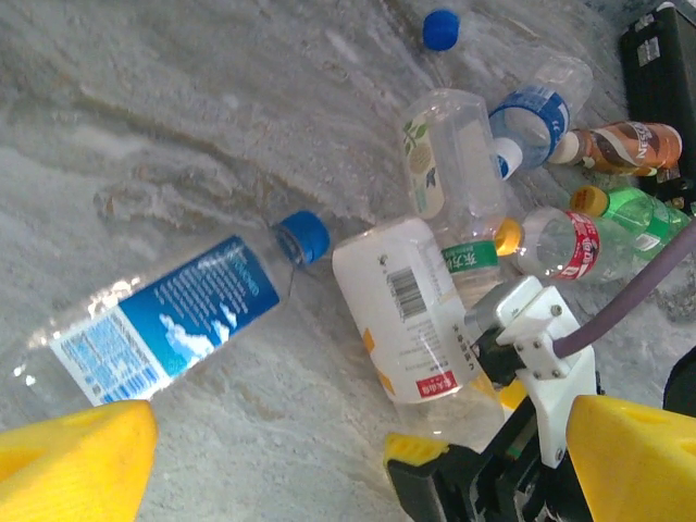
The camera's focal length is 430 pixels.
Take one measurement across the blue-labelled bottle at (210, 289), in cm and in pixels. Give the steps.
True size ≈ 17.4 cm
Edges: (21, 409), (320, 220)
Size in the image = √((320 - 21)² + (409 - 220)²) = 354 px
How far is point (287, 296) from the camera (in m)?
0.274
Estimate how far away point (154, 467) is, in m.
0.218
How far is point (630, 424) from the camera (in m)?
0.074
